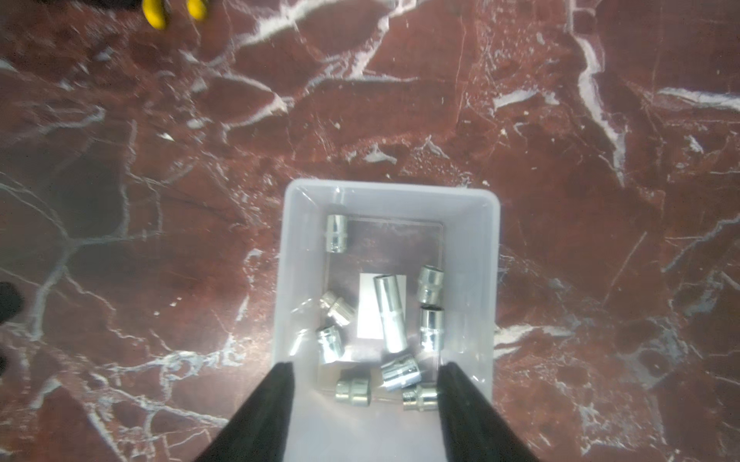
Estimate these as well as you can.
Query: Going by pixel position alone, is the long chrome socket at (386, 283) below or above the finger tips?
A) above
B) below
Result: A
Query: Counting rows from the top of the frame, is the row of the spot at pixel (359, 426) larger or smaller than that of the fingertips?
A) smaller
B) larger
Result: B
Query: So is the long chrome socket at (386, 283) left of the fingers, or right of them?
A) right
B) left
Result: A
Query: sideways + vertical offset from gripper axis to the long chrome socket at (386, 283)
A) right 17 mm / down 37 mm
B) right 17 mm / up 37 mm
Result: A
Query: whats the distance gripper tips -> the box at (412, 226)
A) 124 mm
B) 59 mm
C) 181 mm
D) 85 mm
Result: A
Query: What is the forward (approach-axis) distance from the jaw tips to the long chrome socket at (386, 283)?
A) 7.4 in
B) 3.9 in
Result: B
